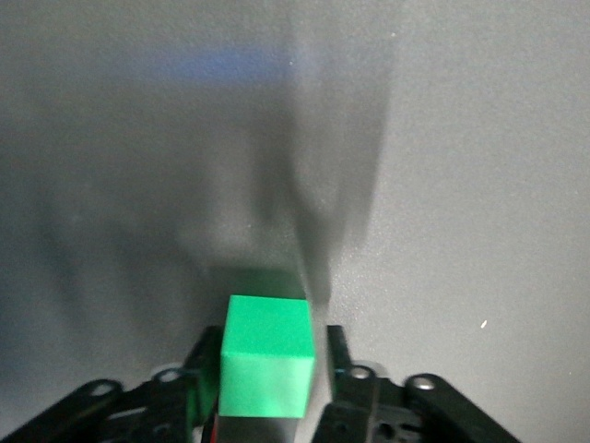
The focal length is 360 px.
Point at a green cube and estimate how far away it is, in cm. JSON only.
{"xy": [267, 350], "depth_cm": 12.8}
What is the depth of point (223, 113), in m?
0.122
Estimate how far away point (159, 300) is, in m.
0.158
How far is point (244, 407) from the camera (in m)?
0.133
